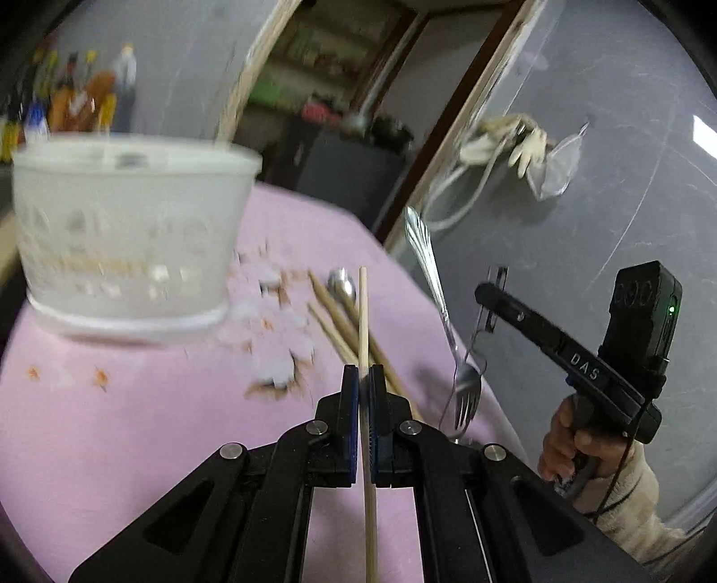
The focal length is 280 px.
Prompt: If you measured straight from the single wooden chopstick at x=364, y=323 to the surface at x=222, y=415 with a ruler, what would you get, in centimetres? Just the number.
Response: 10.9

